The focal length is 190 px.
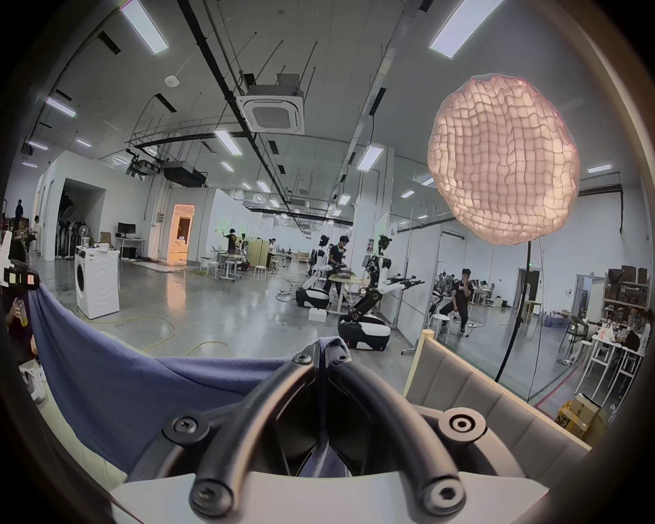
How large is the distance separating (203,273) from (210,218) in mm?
1963

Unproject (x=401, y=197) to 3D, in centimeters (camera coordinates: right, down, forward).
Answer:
(285.4, -251.4, 690.7)

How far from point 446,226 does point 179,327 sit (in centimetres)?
968.8

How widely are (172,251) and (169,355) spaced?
636.6 centimetres

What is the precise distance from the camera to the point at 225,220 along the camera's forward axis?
6.593 m

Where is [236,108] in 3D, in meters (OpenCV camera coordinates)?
(-1.682, -2.850, 2.573)

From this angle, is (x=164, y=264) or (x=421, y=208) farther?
(x=421, y=208)

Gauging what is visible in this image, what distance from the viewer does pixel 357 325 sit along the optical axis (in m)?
2.357

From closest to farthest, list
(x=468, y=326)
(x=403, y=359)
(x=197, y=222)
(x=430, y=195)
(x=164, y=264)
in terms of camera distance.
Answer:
(x=403, y=359), (x=468, y=326), (x=164, y=264), (x=197, y=222), (x=430, y=195)

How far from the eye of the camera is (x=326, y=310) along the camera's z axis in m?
3.358

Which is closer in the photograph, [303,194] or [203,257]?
[203,257]

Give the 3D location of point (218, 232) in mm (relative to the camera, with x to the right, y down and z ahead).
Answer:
(-4016, -1101, 6322)

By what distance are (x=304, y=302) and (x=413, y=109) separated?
5.094 metres

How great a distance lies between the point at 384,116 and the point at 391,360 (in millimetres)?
5278

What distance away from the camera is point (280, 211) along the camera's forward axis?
22.933ft

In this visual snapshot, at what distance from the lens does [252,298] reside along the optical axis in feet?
12.976

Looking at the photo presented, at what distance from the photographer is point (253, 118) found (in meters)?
2.476

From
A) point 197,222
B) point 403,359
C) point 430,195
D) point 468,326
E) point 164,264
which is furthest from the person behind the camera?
point 430,195

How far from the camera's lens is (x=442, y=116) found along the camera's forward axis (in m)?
0.695

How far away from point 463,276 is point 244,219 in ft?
23.746

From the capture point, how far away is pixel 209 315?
2.574 m

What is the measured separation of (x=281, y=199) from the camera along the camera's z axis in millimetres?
7129

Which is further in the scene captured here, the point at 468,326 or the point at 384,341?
the point at 468,326
